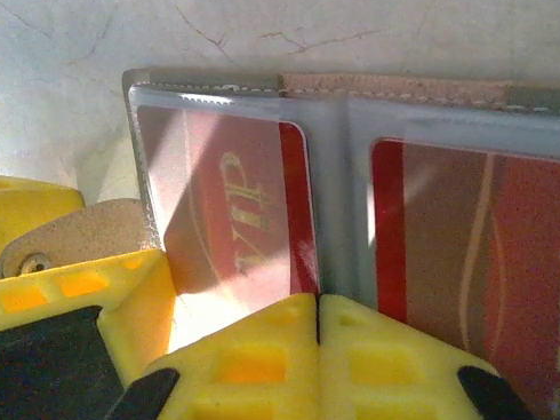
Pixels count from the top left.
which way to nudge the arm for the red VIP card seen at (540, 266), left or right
Right.
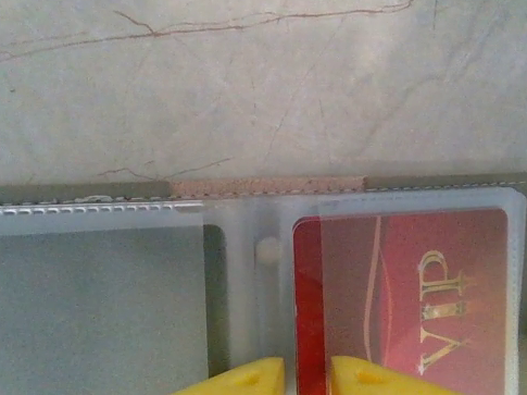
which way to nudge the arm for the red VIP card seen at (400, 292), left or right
Right.
